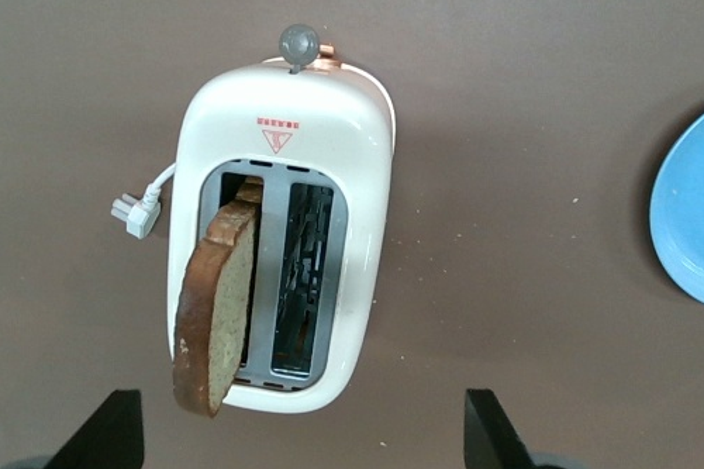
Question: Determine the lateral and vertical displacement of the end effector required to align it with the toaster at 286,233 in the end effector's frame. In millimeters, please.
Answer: left: 22 mm, up: 24 mm

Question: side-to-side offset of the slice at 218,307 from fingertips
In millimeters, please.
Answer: left: 51 mm

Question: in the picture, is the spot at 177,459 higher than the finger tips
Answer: no

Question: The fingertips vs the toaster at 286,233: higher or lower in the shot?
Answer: lower

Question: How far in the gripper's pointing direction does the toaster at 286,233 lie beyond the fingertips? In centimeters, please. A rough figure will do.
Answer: ~17 cm

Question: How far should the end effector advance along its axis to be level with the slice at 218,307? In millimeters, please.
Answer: ~114 mm

